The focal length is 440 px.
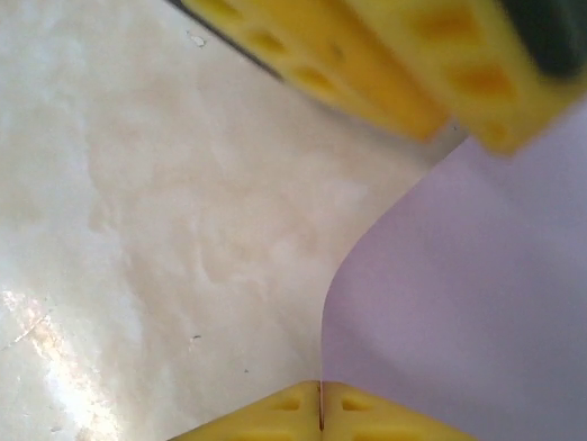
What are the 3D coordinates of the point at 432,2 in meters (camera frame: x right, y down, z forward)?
(0.014, -0.022, 0.045)

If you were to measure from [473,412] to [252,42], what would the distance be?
0.336 feet

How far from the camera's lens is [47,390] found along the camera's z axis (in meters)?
0.12

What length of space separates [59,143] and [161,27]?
5.0 cm

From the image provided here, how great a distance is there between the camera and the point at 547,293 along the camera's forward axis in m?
0.12

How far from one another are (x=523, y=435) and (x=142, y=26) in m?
0.17

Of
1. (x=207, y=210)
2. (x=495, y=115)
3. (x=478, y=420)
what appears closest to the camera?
(x=495, y=115)

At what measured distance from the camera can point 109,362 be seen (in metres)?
0.12

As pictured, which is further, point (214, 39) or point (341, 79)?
point (214, 39)

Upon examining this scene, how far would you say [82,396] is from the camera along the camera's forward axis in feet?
0.38

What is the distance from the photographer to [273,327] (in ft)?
0.40

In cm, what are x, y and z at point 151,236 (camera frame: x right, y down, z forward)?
(-4.1, 0.5, 12.9)

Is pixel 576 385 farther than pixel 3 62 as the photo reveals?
No

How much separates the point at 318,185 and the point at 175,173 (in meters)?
0.04

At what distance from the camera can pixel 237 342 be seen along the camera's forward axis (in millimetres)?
121

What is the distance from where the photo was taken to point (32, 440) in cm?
11.4

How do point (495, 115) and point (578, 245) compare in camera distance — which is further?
point (578, 245)

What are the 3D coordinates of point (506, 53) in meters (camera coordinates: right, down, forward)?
(0.023, -0.018, 0.047)

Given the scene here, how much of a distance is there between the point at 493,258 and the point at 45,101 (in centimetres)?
14.2

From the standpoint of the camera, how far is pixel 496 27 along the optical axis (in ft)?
0.14

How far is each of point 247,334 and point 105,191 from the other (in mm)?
59

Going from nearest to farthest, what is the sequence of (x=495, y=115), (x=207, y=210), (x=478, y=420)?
(x=495, y=115), (x=478, y=420), (x=207, y=210)

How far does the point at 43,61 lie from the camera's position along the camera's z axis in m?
0.14
